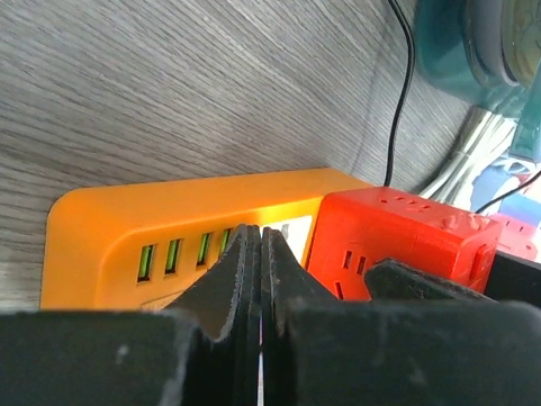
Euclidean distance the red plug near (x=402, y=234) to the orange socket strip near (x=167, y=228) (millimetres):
88
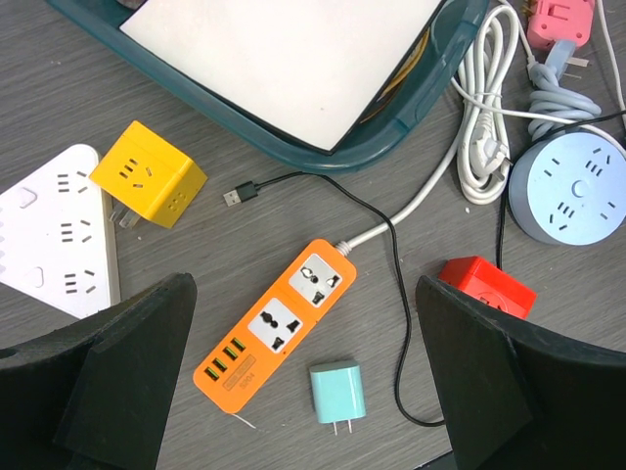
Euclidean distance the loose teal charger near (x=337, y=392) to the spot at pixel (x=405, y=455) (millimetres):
93
